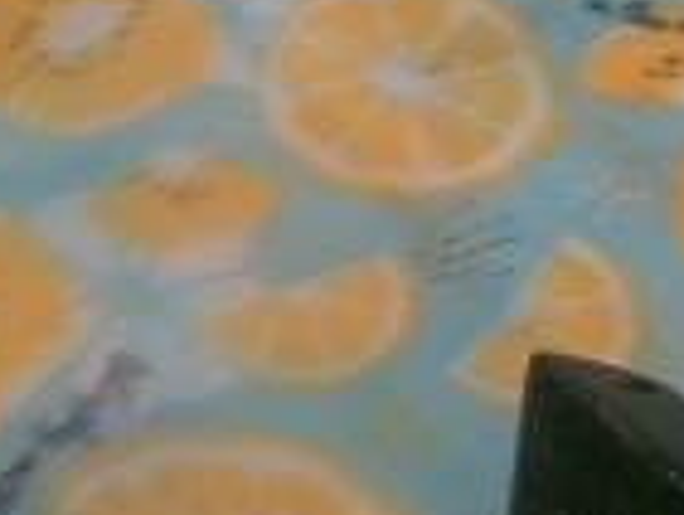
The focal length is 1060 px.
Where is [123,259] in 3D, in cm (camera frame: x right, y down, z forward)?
(-3.4, 0.0, 16.5)

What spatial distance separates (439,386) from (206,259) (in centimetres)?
4.1

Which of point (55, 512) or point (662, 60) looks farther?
point (662, 60)

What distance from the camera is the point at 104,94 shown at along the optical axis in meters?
0.186

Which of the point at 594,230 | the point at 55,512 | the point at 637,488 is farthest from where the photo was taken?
the point at 594,230

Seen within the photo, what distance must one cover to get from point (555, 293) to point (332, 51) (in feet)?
0.200

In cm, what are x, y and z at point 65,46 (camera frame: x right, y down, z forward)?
(-5.1, -3.9, 19.2)

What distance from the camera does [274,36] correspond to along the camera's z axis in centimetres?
19.6

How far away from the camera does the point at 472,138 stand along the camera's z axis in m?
0.184

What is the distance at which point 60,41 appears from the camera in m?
0.193

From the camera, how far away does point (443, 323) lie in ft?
0.528

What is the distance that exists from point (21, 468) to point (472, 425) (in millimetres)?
62

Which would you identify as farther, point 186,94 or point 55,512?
point 186,94

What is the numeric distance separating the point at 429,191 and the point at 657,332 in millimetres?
40

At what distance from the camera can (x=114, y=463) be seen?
0.142 m

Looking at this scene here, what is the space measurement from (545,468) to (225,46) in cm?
11.8

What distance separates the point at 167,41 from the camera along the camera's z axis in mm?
194

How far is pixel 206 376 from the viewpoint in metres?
0.152

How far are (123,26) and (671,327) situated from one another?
106mm

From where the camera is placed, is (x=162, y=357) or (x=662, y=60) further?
(x=662, y=60)

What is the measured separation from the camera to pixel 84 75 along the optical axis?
18.8 cm

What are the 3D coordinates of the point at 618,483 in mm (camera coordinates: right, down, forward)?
(21, 18, 88)

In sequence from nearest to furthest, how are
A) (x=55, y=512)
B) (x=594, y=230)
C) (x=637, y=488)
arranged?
1. (x=637, y=488)
2. (x=55, y=512)
3. (x=594, y=230)
